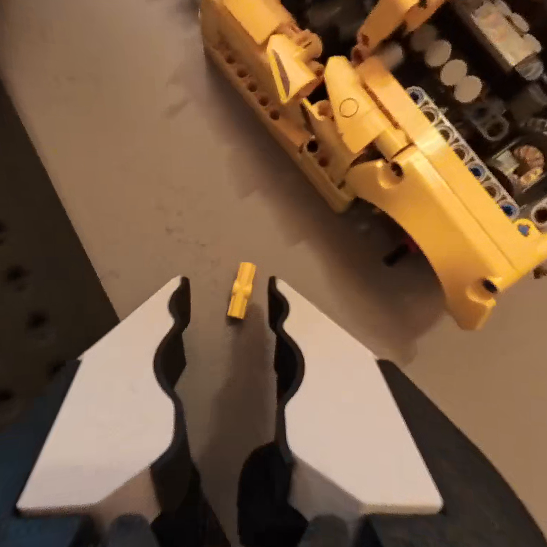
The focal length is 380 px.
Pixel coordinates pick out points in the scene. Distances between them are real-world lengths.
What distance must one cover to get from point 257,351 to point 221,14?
0.432ft

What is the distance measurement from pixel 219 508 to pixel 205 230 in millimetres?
124

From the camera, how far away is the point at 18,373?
137 millimetres

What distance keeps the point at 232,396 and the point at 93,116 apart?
0.14m

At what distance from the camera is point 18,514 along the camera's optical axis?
2.09 inches

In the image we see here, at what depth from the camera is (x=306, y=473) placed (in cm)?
6.5

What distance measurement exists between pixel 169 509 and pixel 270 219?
0.13m

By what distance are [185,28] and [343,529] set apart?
0.21 meters

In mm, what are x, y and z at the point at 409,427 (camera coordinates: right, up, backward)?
(27, -31, -76)

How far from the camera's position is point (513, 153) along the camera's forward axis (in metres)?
0.17

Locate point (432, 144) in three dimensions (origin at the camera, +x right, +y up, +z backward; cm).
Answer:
(5.0, 4.0, -13.5)

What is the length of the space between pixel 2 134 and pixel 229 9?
107 mm

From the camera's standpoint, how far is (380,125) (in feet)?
0.45

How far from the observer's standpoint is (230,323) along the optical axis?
0.17 metres

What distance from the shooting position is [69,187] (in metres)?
0.17

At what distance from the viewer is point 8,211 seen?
15.2 centimetres

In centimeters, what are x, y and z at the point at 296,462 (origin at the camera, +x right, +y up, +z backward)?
(0.4, -3.5, -6.6)

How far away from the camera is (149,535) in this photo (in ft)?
0.17
